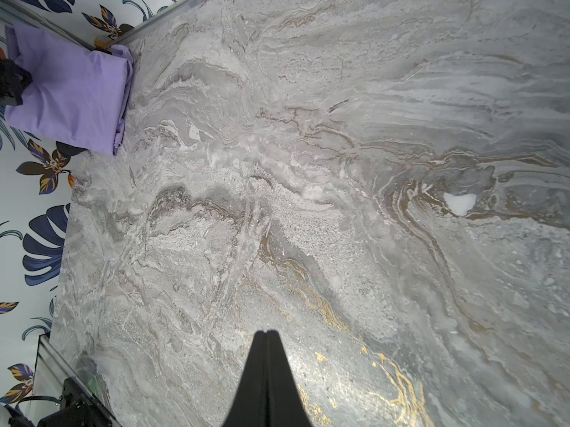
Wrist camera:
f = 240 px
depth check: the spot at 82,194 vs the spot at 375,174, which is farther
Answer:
the spot at 82,194
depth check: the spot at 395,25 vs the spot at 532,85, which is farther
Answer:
the spot at 395,25
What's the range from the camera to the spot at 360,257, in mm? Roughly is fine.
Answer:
about 242 mm
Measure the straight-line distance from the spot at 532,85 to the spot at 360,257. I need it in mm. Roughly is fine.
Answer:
about 181 mm
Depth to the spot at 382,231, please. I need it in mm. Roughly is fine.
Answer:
about 235 mm
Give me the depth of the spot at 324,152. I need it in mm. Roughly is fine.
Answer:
about 270 mm
